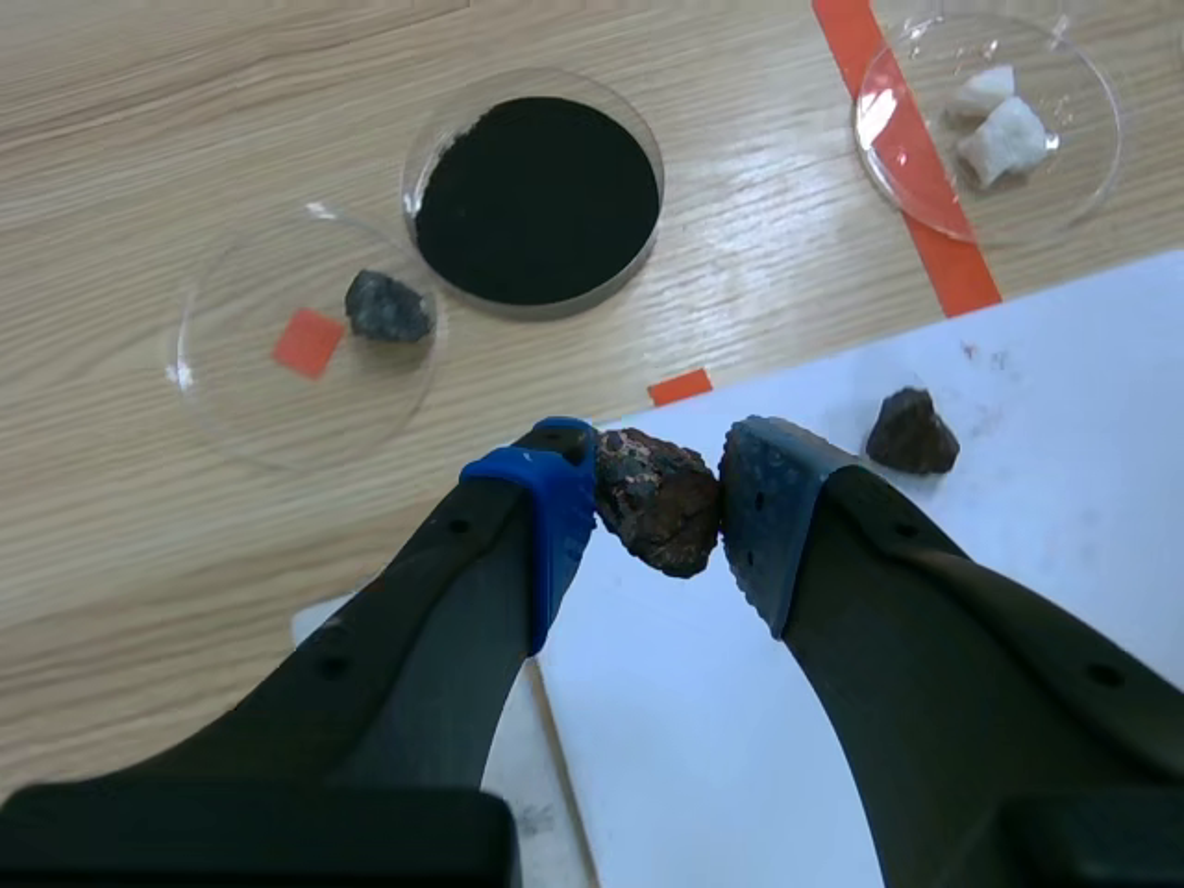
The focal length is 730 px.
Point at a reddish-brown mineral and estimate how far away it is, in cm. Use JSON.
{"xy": [657, 502], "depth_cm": 14.3}
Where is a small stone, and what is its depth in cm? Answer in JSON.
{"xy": [385, 308], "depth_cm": 23.1}
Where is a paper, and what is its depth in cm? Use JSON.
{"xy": [1092, 500], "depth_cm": 22.6}
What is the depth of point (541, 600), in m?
0.127
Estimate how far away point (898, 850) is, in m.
0.100
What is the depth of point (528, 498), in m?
0.117
